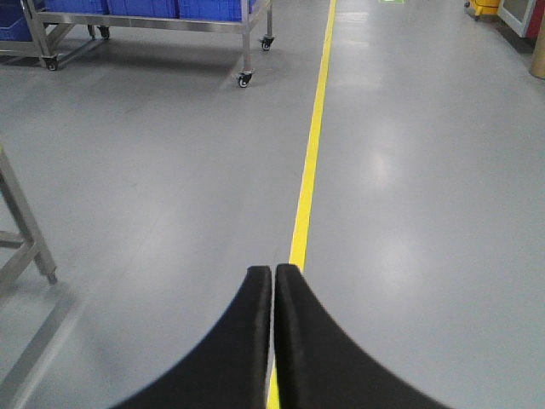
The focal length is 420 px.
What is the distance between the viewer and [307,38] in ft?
11.722

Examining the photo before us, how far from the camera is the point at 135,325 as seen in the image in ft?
4.191

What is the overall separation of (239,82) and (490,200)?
1646 mm

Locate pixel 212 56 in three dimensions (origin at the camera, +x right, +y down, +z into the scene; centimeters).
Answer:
(-45.6, -102.2, 322.3)

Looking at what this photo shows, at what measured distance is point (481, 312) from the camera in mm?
1328

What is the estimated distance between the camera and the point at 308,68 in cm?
302.6

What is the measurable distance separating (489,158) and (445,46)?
1.725 meters

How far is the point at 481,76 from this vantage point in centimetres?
291.3

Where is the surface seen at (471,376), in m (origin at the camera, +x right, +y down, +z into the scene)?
(0.542, 0.507, 1.156)

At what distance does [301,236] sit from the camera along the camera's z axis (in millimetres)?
1599

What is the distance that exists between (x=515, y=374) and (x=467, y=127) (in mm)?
1487

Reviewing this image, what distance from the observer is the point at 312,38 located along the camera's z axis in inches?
140.68

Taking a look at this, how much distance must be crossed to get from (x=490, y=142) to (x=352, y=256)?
117.9 centimetres

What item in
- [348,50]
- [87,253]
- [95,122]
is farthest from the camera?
[348,50]

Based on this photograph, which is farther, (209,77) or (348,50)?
(348,50)

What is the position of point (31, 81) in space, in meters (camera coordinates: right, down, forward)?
(-1.610, -0.729, 2.833)

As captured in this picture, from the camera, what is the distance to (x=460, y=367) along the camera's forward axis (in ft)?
3.860

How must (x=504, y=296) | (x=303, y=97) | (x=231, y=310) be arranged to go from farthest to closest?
(x=303, y=97) > (x=504, y=296) > (x=231, y=310)

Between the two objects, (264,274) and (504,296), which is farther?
(504,296)

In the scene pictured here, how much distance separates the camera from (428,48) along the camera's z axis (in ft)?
11.036

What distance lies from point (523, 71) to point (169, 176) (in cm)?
260.0

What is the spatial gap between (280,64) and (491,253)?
6.785ft
